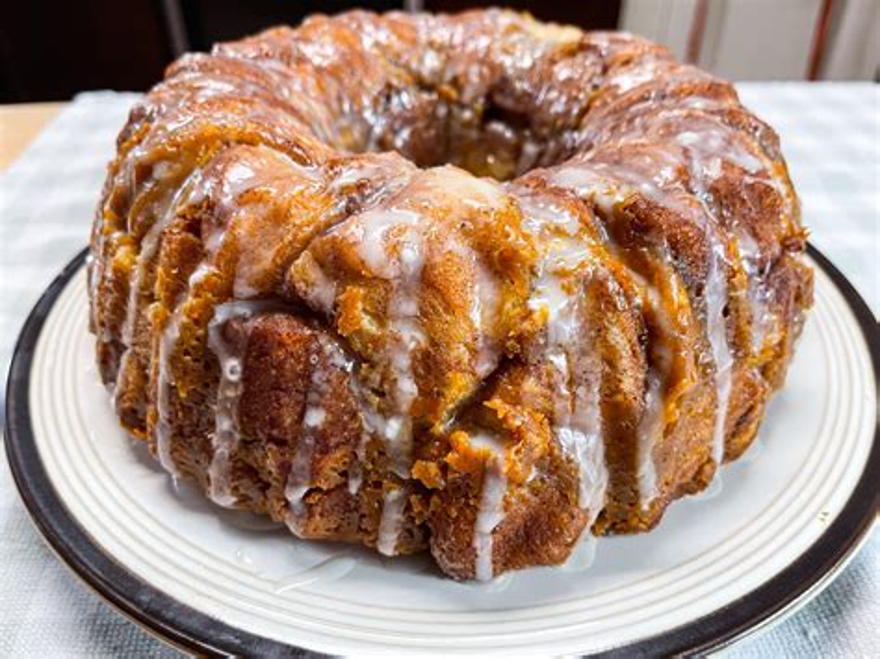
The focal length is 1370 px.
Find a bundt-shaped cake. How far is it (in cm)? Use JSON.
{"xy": [446, 283], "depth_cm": 44.0}
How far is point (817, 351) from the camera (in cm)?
55.6
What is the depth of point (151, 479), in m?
0.495
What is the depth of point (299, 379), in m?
0.449
